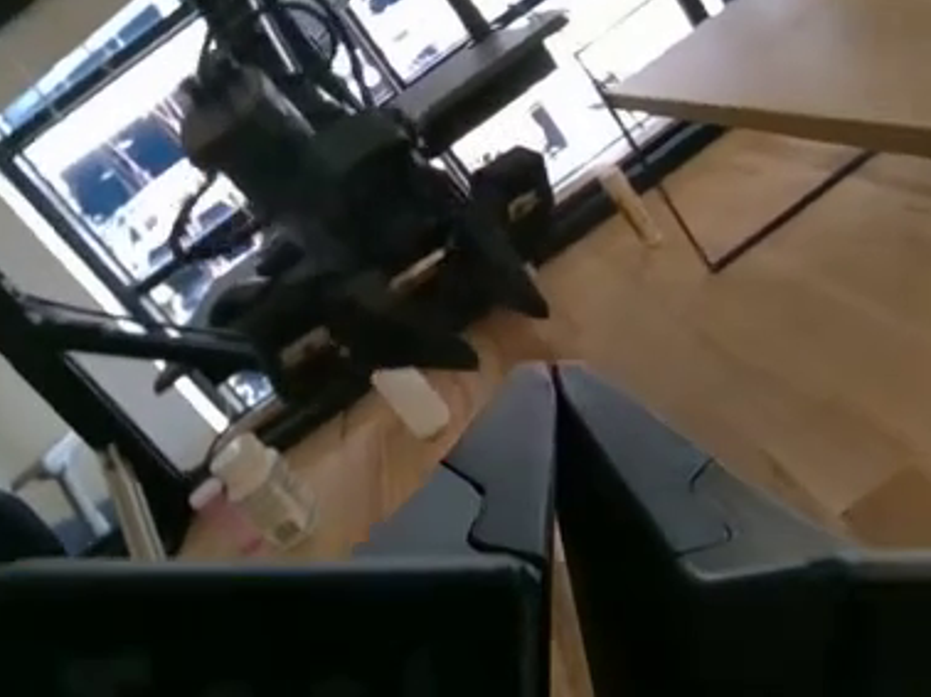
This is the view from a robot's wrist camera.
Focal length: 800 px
the white bottle seen at <267, 493>, width About 46 mm
How much does the white bottle seen at <267, 493> measure along its longest side? About 87 mm
